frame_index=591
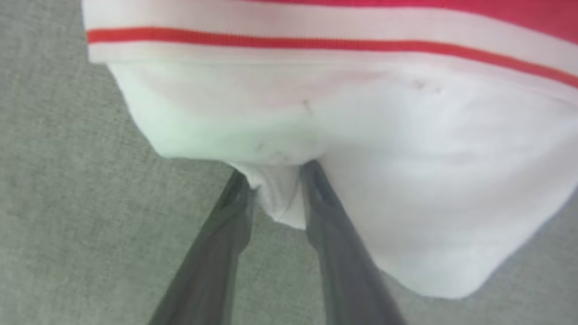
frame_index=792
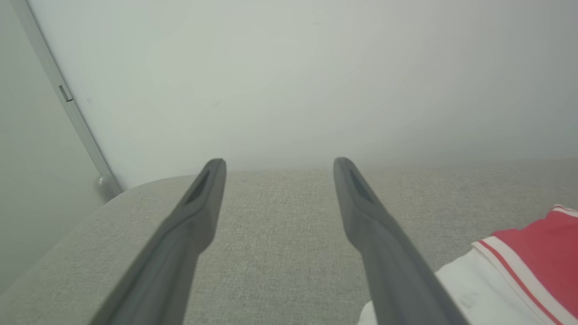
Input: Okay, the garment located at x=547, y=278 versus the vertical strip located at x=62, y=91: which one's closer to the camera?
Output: The garment is closest.
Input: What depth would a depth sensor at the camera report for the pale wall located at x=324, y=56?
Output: Maybe 17.6 inches.
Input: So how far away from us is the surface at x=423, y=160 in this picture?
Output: Its depth is about 19.8 inches.
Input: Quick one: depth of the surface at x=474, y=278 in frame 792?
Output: It's about 7.0 inches away.
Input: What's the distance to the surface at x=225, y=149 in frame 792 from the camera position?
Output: Roughly 22.8 inches.
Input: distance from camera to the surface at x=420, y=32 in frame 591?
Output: Its depth is about 3.1 inches.
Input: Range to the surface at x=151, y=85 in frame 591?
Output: Roughly 3.0 inches from the viewpoint.
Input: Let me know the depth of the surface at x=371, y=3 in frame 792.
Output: That's 15.5 inches.
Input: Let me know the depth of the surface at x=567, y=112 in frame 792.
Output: 16.4 inches or so.
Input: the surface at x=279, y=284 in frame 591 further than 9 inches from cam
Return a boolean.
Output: False
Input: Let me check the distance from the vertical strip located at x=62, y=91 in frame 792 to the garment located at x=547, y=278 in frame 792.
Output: ~31.2 inches
